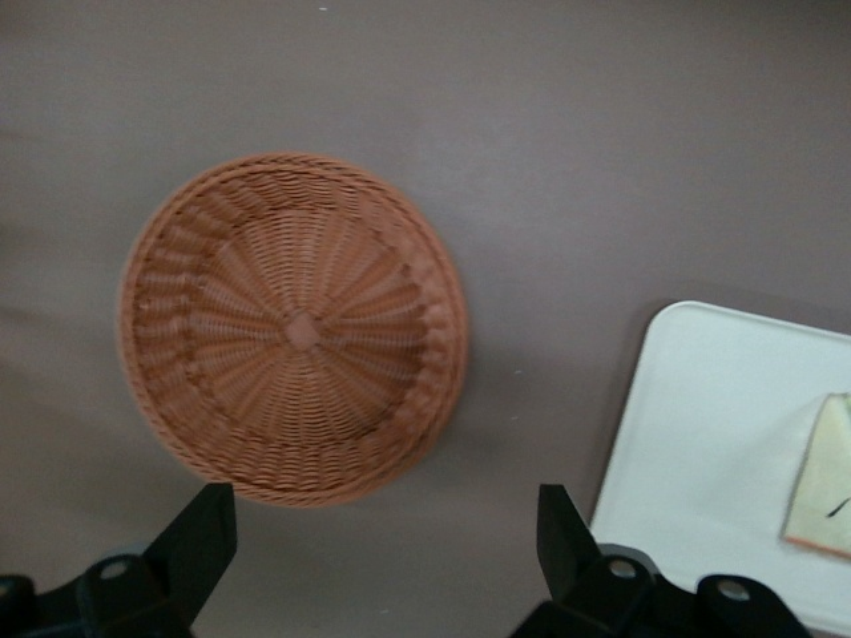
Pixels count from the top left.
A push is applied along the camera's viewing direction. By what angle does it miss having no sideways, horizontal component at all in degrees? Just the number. 8
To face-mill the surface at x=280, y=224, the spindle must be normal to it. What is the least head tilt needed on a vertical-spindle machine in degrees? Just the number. 3
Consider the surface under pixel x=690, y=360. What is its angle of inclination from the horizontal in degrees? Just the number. 1
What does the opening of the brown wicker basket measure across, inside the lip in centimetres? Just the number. 27.4
